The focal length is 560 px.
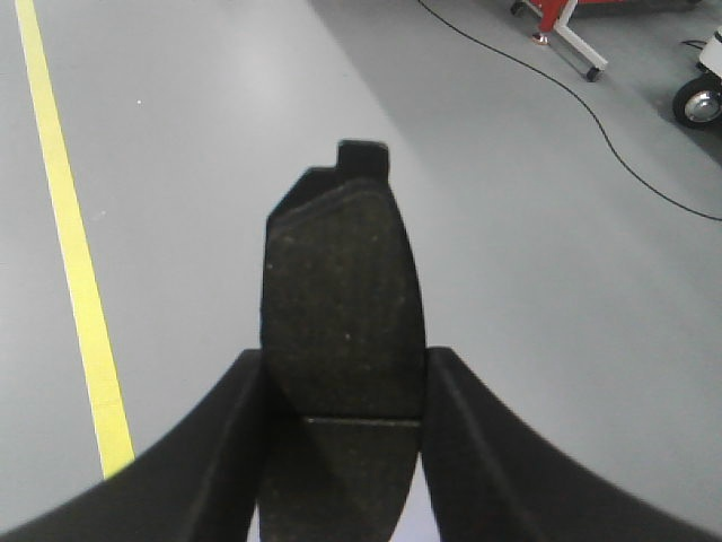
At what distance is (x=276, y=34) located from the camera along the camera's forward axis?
2.055 m

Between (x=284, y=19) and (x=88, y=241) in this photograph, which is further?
(x=284, y=19)

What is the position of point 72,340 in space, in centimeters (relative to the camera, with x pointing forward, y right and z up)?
(115.6, -56.9, -19.5)

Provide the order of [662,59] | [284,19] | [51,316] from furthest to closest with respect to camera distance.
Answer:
1. [662,59]
2. [284,19]
3. [51,316]

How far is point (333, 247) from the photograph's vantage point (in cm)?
11.7

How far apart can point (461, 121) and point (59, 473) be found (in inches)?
59.98

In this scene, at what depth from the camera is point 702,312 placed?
59.68 inches

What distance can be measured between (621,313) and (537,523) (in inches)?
61.58

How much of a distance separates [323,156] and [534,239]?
0.655m

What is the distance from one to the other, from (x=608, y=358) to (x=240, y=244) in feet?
3.086

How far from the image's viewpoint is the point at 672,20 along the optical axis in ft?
8.845

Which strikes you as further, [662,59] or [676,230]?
[662,59]

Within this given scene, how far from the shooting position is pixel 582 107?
82.04 inches

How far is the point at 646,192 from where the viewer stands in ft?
5.961

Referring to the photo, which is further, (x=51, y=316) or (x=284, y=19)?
(x=284, y=19)

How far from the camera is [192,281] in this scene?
1.293m

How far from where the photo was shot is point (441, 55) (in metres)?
2.159

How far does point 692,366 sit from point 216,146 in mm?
1381

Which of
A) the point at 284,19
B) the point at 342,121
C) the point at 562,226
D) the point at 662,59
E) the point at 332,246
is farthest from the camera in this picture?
the point at 662,59

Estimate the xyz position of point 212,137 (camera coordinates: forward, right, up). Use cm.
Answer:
(162.7, -39.7, 31.7)

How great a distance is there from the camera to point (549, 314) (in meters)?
1.420

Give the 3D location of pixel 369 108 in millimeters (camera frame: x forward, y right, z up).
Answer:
(1859, 69, 456)

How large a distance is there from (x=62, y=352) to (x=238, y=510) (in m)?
1.198
